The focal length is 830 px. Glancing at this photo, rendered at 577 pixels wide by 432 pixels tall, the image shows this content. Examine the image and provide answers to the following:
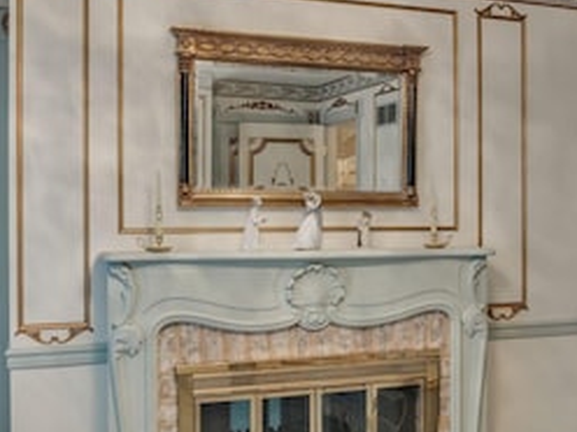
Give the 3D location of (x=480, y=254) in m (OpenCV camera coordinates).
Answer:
(0.88, 0.17, 3.69)

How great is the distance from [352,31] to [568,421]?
2.24 meters

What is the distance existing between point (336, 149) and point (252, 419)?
1.25 m

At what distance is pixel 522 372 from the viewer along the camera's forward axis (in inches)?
159

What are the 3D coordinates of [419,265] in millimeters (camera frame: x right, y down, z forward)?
(592, 223, 3658)

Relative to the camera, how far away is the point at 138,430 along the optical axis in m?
3.37

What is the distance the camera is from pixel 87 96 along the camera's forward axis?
11.5ft

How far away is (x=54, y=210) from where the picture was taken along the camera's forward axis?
3472mm

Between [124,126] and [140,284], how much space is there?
2.25 feet

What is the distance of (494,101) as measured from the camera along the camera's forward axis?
13.1ft

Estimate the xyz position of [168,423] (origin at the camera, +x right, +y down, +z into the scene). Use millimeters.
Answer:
(-471, 837, 3420)

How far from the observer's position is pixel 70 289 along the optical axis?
138 inches

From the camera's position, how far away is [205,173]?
362 centimetres

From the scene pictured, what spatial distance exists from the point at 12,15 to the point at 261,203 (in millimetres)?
1250

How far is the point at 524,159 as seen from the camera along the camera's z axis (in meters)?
4.03

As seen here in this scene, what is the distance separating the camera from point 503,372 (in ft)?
13.2

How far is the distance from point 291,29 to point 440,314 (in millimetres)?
1461

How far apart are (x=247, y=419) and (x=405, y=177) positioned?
1.30 m
